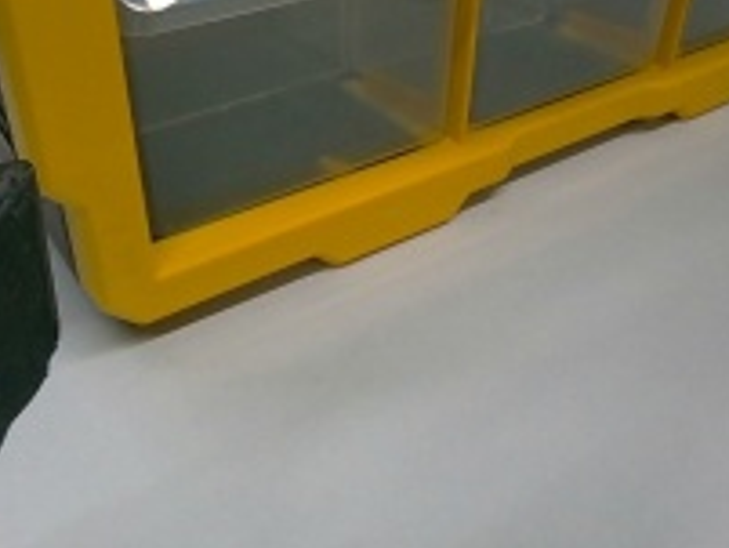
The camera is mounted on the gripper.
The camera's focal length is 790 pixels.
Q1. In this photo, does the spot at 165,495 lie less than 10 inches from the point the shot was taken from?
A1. yes

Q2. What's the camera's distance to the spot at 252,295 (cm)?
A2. Around 25.1 centimetres.

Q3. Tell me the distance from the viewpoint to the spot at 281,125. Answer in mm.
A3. It's roughly 234 millimetres from the lens.

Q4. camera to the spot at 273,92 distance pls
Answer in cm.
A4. Around 22.6 centimetres.

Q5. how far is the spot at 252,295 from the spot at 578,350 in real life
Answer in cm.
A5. Roughly 10.2 centimetres.

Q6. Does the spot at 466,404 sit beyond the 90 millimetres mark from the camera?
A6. yes

